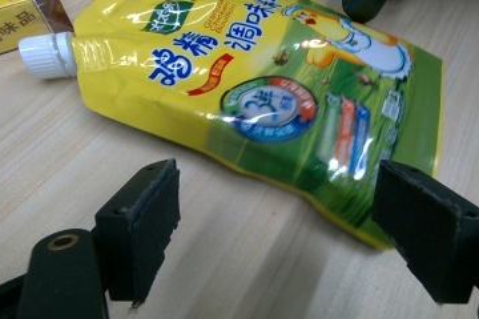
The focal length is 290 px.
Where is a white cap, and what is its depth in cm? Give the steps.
Location: (47, 51)
Endpoints: (21, 59), (71, 53)
Apparent size = √((71 - 21)² + (59 - 53)²) = 50 px
Real size ≈ 2.3 cm
Depth = focal length · real size / apparent size = 290 · 2.3 / 50 = 13.3 cm
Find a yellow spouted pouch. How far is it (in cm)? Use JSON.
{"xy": [262, 81], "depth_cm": 13.3}
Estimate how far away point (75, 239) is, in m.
0.062
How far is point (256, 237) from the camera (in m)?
0.123
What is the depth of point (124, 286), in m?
0.066
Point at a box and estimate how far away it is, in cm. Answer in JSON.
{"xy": [5, 20], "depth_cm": 14.3}
